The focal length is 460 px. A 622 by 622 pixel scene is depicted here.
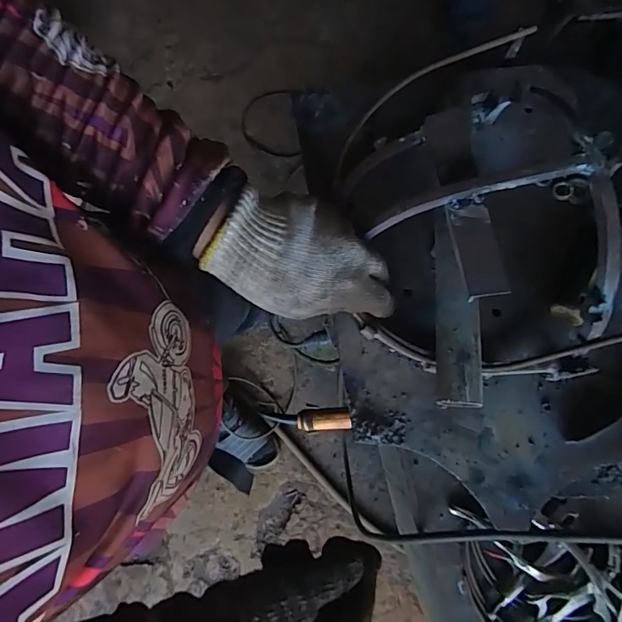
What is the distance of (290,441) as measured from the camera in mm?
1168

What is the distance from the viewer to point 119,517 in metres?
0.256

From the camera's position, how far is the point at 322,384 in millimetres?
1198

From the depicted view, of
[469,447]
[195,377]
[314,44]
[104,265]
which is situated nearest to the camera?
[104,265]

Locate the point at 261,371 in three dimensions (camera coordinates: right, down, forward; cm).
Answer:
(-13.1, 15.9, 121.7)

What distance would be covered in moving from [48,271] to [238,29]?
1518 millimetres

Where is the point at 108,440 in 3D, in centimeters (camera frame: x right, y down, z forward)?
(-10.2, 6.5, 23.1)

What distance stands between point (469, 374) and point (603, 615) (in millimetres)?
518

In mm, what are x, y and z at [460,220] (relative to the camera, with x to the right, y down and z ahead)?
(106, -64, 324)

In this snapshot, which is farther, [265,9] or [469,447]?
[265,9]

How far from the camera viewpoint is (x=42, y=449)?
0.685 feet

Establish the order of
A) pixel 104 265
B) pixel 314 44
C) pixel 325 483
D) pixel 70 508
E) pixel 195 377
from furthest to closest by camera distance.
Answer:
pixel 314 44 → pixel 325 483 → pixel 195 377 → pixel 104 265 → pixel 70 508

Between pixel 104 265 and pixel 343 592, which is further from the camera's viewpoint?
pixel 343 592

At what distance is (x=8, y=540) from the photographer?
0.191 m

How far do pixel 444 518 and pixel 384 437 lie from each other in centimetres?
36.5

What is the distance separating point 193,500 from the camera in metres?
1.154

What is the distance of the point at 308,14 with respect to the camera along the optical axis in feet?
4.696

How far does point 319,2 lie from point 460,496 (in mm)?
1467

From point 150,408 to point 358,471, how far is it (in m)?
0.997

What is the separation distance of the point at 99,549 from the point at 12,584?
0.202 ft

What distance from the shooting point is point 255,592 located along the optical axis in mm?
323

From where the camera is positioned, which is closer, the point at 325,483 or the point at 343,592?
the point at 343,592

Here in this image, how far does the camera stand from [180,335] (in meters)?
0.286
